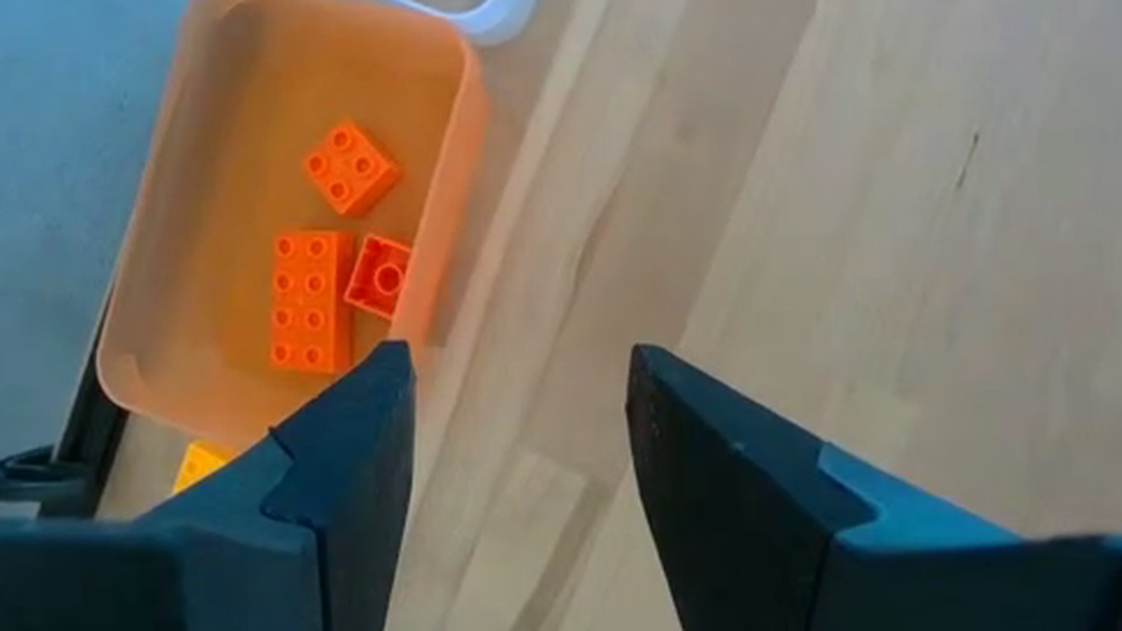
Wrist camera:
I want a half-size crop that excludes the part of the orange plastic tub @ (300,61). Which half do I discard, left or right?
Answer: Left.
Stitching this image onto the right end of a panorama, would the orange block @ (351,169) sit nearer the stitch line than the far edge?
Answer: Yes.
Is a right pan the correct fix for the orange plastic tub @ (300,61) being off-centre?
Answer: No.
